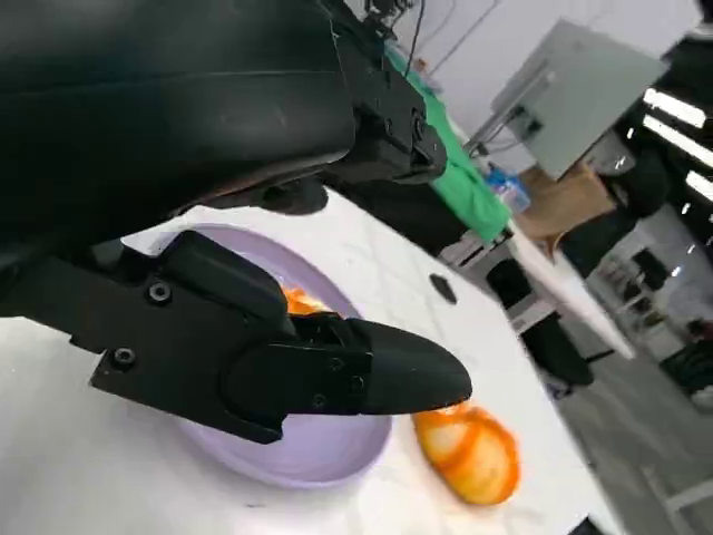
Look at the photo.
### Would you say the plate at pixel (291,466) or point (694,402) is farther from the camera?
point (694,402)

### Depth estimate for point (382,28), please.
approximately 114.8 cm

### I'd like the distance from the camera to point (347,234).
approximately 55.3 cm

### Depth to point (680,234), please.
approximately 432.7 cm

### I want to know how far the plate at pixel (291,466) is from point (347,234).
approximately 33.8 cm

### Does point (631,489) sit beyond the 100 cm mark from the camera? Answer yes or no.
yes

